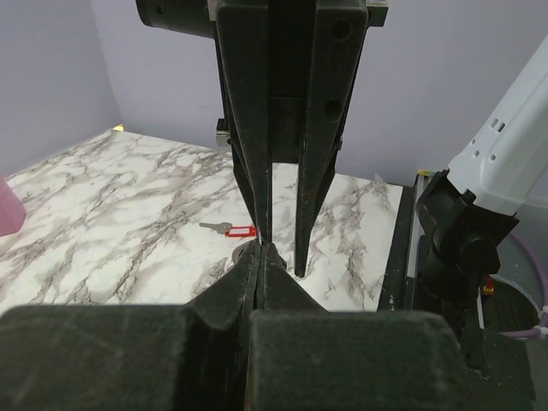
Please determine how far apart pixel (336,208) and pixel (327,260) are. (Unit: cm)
13.1 cm.
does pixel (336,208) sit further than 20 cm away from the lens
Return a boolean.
True
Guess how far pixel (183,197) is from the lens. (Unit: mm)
589 mm.
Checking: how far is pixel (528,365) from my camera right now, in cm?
33.7 cm.
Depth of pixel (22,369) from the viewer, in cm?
3.0 cm.
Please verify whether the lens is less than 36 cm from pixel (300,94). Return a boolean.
True
